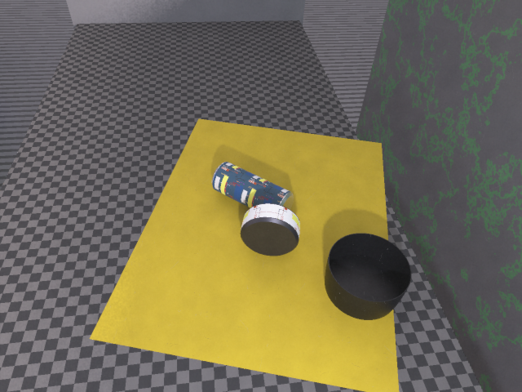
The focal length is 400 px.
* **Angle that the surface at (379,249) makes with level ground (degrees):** 88 degrees
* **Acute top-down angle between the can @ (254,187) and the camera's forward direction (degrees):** 59 degrees
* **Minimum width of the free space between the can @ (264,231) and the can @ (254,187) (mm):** 24 mm
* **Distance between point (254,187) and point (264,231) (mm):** 99 mm
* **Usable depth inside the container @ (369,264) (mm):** 46 mm
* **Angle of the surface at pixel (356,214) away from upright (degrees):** 90 degrees
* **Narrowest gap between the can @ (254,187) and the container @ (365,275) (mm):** 102 mm
